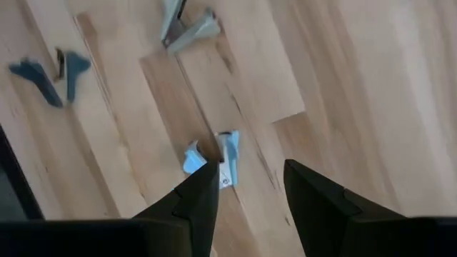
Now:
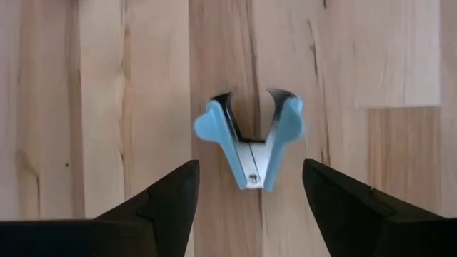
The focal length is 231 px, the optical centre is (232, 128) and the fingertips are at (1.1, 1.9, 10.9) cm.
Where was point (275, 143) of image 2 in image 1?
[230, 159]
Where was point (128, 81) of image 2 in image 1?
[128, 148]
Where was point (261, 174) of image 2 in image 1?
[229, 177]
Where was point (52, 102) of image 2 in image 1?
[79, 177]
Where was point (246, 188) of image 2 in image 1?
[223, 187]
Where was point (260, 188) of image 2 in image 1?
[231, 184]
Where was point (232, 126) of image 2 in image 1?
[204, 160]
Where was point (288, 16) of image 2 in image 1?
[213, 83]
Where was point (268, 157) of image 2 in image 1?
[228, 167]
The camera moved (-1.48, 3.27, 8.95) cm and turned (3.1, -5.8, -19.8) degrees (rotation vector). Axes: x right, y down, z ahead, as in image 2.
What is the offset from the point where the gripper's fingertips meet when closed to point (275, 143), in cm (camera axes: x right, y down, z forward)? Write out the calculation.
In image 1: (230, 159)
Lens distortion: small
Without the rotation = (230, 159) rotated by (-3.1, 5.8, 19.8) degrees = (240, 173)
Disparity in x = 240 - 275 = -35 px
Pixels from centre = 240 - 232 = 8 px
Depth = (focal length × move right - pixels from centre × move ahead) / disparity = (231 × (-1.48) - 8 × 8.95) / (-35) = (-341.88 - 71.6) / (-35) = -413.48 / (-35) = 11.8 cm
Right of the camera = (x - centre x) × depth / focal length = (275 - 232) × 11.8 / 231 = 2.2 cm
Down from the camera = (y - centre y) × depth / focal length = (143 - 128) × 11.8 / 231 = 0.8 cm
From the fingertips = (right, down, depth) - fingertips = (2.2, 0.8, 11.8) - (1.1, 1.9, 10.9) = (1.1, -1.1, 0.9) cm
Between the fingers? maybe
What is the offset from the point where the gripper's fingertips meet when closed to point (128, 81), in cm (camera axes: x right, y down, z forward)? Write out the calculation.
In image 1: (128, 148)
Lens distortion: small
Without the rotation = (128, 148) rotated by (-3.1, 5.8, 19.8) degrees = (152, 128)
Disparity in y = 128 - 81 = 47 px
Pixels from centre = 128 - 128 = 0 px
Depth = (focal length × move down - pixels from centre × move ahead) / disparity = (231 × 3.27 - 0 × 8.95) / 47 = (755.37 - 0) / 47 = 755.37 / 47 = 16.1 cm
Right of the camera = (x - centre x) × depth / focal length = (128 - 232) × 16.1 / 231 = -7.2 cm
Down from the camera = (y - centre y) × depth / focal length = (81 - 128) × 16.1 / 231 = -3.3 cm
From the fingertips = (right, down, depth) - fingertips = (-7.2, -3.3, 16.1) - (1.1, 1.9, 10.9) = (-8.3, -5.2, 5.2) cm
Between the fingers? no
